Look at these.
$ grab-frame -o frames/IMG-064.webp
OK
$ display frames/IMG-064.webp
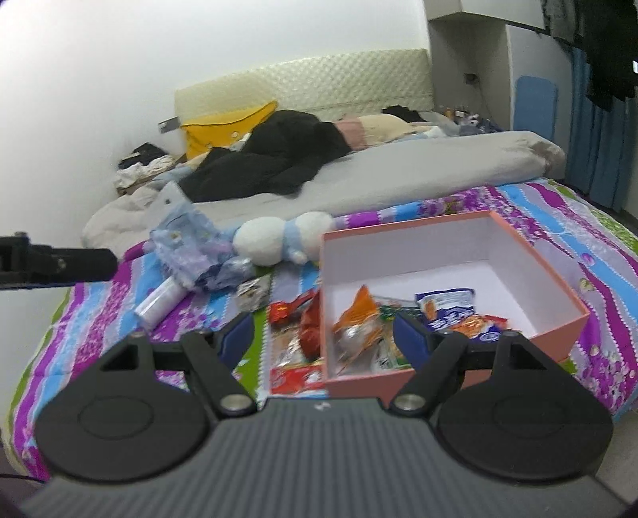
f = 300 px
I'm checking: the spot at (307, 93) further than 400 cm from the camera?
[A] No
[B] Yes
[A] No
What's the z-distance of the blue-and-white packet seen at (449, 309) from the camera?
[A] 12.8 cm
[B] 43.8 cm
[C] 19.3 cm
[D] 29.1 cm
[B] 43.8 cm
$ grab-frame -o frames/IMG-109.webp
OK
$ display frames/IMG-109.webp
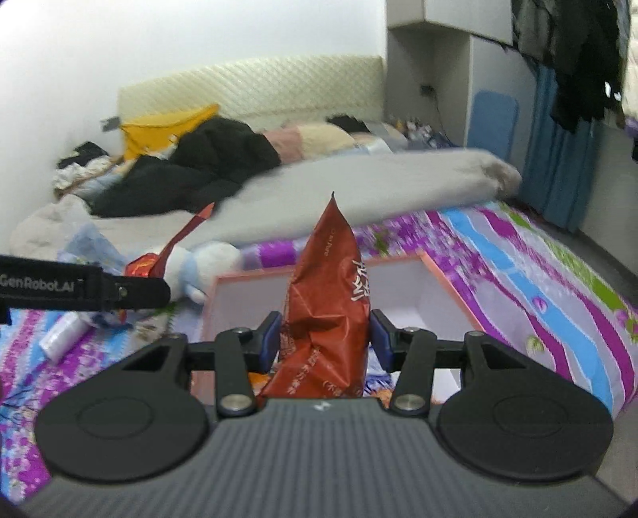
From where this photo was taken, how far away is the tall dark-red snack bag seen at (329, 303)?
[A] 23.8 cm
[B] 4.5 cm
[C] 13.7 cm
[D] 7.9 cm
[C] 13.7 cm
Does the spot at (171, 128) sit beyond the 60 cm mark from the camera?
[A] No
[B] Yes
[B] Yes
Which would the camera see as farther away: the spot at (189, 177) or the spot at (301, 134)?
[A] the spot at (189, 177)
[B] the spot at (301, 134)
[B] the spot at (301, 134)
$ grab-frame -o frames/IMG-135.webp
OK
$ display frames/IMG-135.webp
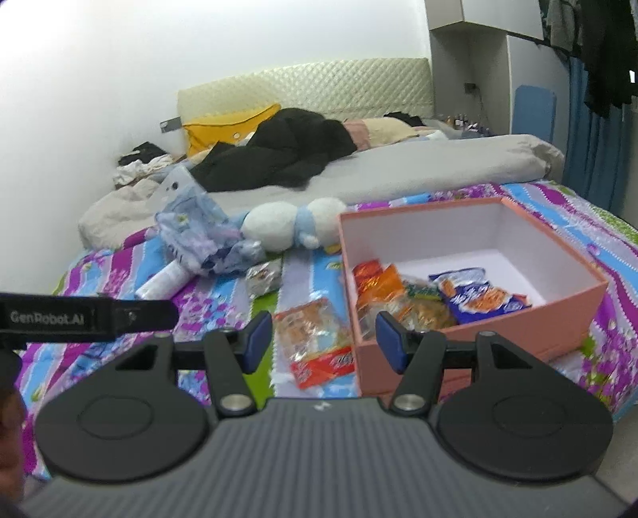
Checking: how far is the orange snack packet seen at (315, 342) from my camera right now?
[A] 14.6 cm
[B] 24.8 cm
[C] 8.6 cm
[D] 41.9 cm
[D] 41.9 cm
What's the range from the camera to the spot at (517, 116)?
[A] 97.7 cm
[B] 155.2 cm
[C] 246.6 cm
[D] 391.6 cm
[B] 155.2 cm
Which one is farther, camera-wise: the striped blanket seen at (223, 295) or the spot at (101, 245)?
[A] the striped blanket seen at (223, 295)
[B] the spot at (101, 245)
[B] the spot at (101, 245)
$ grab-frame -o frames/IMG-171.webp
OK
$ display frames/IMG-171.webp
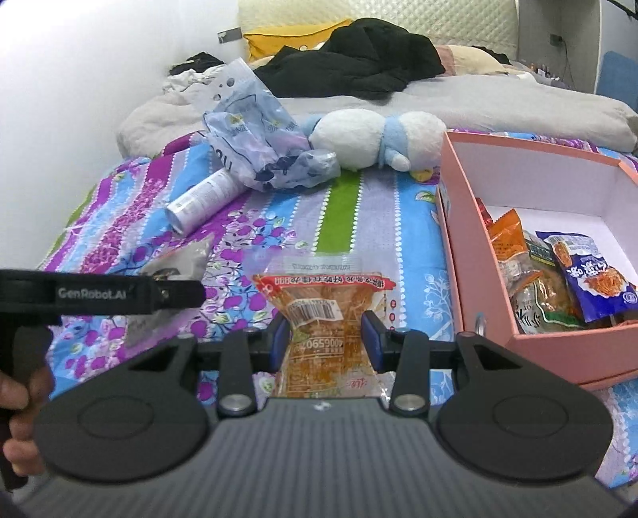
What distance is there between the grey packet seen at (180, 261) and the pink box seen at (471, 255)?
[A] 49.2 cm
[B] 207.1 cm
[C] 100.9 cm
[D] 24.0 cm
[D] 24.0 cm
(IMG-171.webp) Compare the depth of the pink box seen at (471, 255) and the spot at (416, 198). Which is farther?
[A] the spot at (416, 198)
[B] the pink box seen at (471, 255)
[A] the spot at (416, 198)
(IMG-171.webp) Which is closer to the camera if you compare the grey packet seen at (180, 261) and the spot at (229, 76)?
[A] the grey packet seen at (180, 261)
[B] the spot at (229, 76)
[A] the grey packet seen at (180, 261)
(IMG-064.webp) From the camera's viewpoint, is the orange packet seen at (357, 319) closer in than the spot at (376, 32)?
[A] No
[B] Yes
[B] Yes
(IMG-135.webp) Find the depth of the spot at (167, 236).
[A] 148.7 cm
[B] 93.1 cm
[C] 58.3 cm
[C] 58.3 cm
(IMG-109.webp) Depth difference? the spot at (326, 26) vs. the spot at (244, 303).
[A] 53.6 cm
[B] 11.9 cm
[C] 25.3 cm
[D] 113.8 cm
[D] 113.8 cm
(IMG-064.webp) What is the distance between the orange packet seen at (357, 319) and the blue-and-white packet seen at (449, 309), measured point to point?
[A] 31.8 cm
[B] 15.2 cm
[B] 15.2 cm
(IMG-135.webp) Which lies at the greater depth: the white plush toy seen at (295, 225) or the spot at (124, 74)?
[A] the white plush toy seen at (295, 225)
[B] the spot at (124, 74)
[B] the spot at (124, 74)
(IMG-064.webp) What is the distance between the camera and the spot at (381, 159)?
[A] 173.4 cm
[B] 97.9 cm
[B] 97.9 cm
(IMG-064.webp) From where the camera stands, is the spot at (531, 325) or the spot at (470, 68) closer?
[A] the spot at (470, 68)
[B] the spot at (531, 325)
[B] the spot at (531, 325)
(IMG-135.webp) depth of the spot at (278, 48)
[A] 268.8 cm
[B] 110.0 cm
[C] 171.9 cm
[C] 171.9 cm
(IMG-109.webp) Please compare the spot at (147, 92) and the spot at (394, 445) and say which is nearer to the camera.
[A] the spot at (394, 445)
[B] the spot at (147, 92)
[A] the spot at (394, 445)
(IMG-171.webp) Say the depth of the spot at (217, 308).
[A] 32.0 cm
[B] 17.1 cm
[A] 32.0 cm
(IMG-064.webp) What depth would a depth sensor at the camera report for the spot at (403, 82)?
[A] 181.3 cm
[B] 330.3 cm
[A] 181.3 cm
